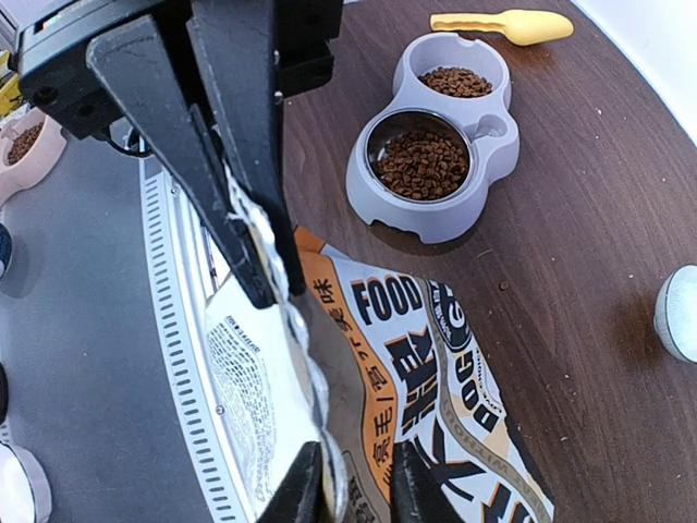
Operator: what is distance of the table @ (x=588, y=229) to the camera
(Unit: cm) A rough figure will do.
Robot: Maybe 38 cm.
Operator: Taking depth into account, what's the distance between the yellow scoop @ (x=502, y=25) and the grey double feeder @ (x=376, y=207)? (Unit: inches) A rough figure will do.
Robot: Estimated: 15 in.
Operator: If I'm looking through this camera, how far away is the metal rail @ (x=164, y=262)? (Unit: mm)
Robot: The metal rail @ (x=164, y=262) sits about 401 mm away.
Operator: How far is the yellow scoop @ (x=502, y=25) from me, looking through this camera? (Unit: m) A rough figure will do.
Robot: Approximately 0.46 m.
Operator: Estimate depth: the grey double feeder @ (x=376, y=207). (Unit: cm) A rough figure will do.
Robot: 37 cm from the camera.
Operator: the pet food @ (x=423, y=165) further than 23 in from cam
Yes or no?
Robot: No
